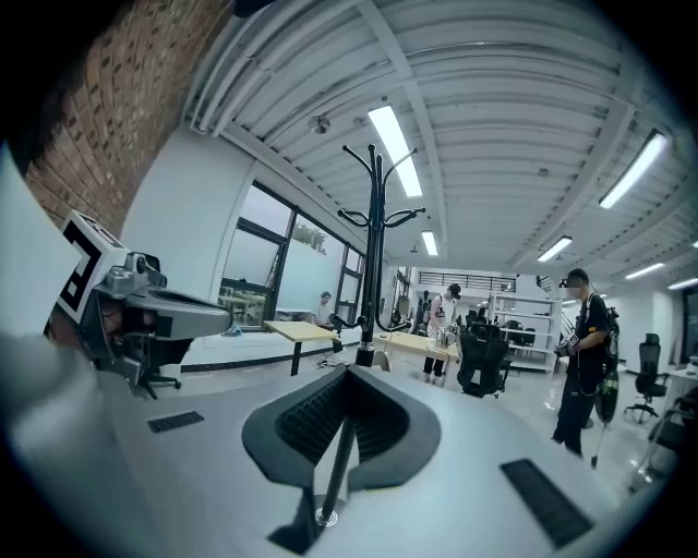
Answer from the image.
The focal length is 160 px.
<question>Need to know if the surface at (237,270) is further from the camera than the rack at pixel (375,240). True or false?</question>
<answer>true</answer>
